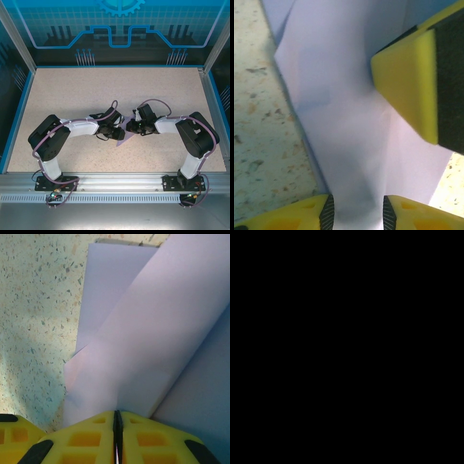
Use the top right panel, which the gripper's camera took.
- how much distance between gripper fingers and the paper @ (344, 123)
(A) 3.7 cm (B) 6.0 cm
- A
